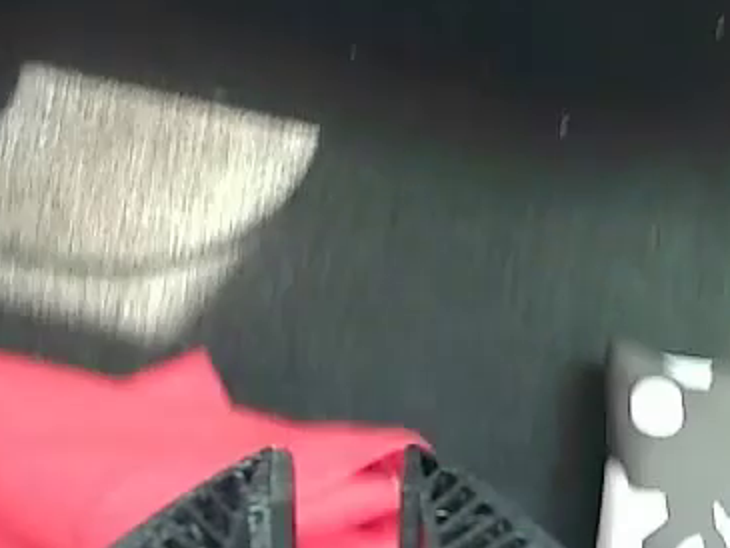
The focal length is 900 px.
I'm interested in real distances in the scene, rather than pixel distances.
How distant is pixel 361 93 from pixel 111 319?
8.5cm

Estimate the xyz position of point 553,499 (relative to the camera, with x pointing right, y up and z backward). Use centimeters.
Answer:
(4.6, -5.6, -22.0)

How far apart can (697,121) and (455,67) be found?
6.6 centimetres

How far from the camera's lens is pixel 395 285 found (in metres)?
0.226

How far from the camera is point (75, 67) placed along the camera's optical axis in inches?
9.04

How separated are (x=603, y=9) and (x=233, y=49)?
100 mm

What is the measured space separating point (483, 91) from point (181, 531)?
0.531ft

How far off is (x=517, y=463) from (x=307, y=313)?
64 mm

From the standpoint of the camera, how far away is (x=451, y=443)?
0.220 m

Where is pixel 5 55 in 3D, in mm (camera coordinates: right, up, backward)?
(-89, 54, -228)

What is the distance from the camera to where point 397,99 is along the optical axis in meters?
0.237

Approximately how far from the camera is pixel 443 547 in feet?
0.353

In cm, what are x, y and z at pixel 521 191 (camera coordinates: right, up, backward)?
(4.0, 2.1, -23.5)

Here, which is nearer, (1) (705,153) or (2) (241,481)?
(2) (241,481)

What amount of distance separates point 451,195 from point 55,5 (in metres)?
0.111

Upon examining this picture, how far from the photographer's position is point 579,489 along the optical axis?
221 millimetres

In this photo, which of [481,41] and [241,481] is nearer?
[241,481]

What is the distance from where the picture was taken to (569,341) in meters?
0.228

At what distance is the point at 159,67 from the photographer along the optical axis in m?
0.232

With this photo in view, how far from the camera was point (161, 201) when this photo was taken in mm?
225

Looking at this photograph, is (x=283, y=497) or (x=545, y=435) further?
(x=545, y=435)
